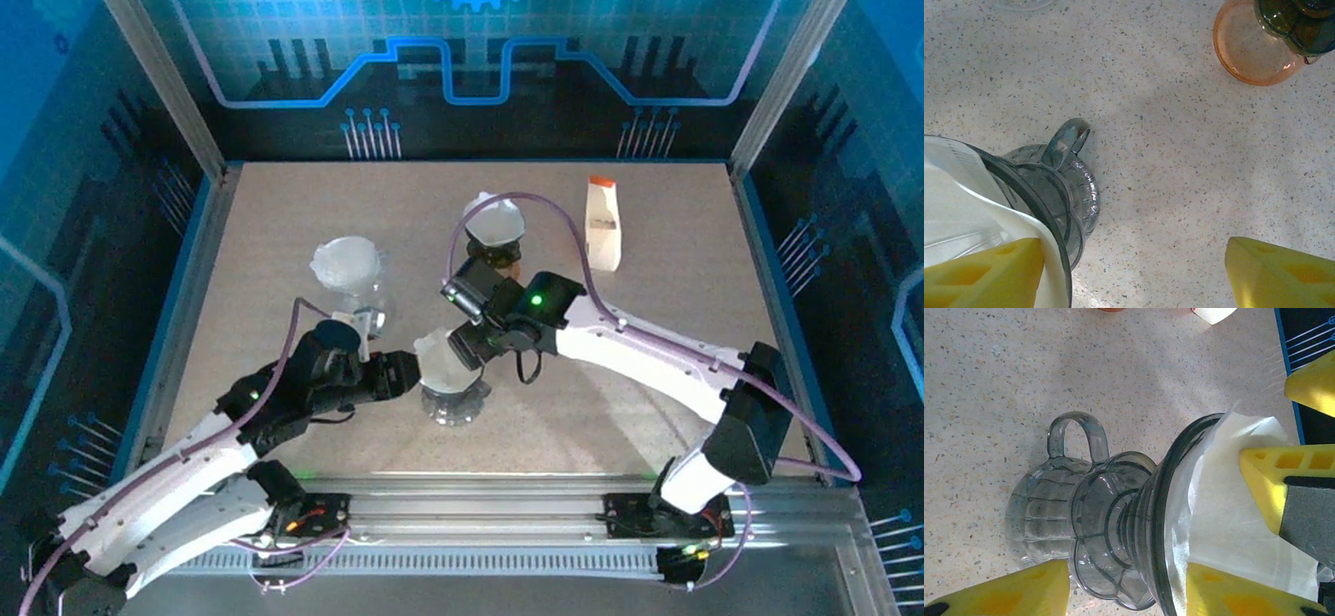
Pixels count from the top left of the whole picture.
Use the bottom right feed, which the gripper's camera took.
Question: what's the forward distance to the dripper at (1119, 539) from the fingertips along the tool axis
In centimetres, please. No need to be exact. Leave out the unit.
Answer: 5

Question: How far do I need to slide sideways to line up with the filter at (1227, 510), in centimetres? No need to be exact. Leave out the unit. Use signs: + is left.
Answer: -6

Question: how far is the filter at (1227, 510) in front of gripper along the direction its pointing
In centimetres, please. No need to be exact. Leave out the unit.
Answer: 6

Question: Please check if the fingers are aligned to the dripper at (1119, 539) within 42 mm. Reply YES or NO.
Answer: YES

